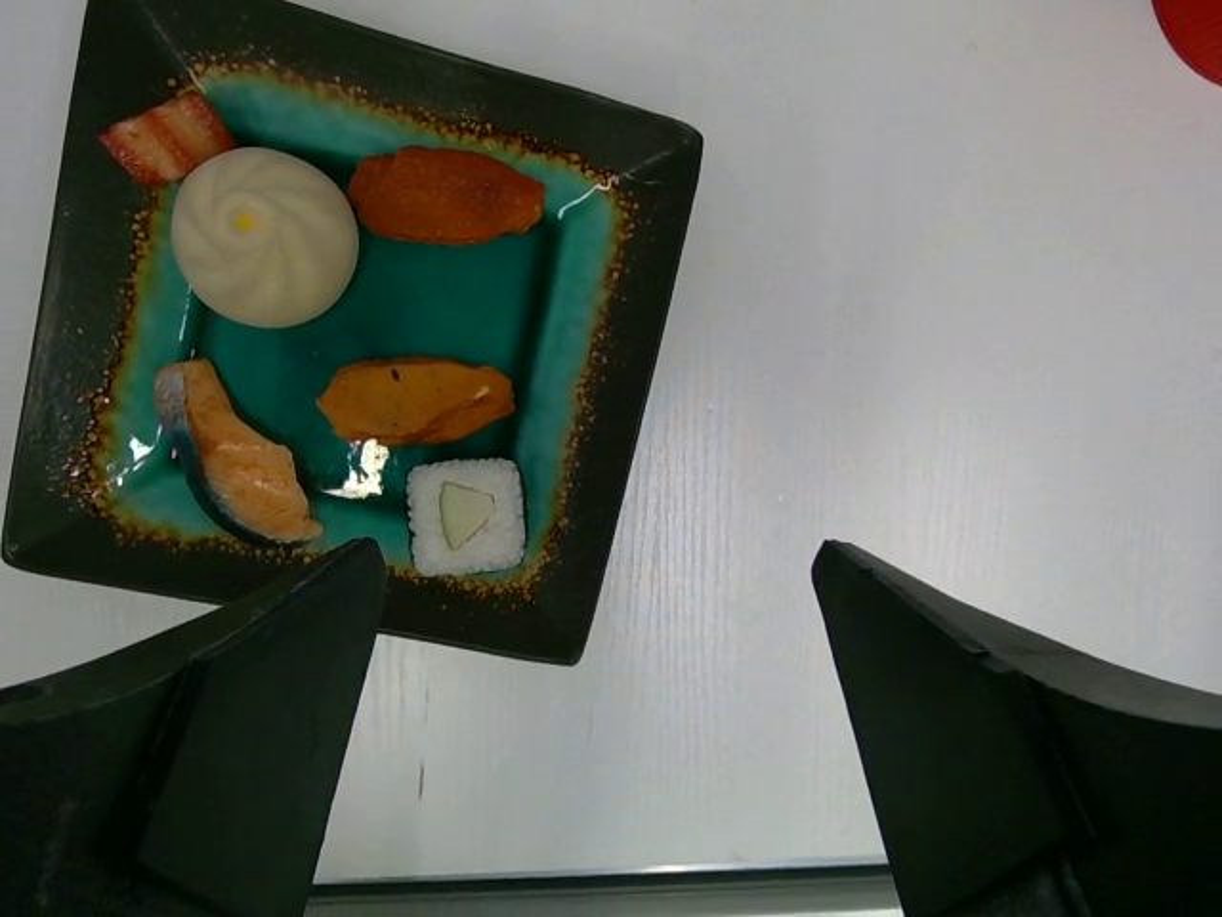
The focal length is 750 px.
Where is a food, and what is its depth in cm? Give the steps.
Location: (413, 195)
Opposite edges: (348, 190), (542, 203)
Apparent span = sqrt((542 - 348)^2 + (203 - 190)^2) = 194 px
True span: about 6.8 cm
Depth = focal length * true span / apparent span = 750 * 6.8 / 194 = 26.3 cm
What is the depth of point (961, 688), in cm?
9.1
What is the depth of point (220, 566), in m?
0.27
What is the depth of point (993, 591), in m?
0.33
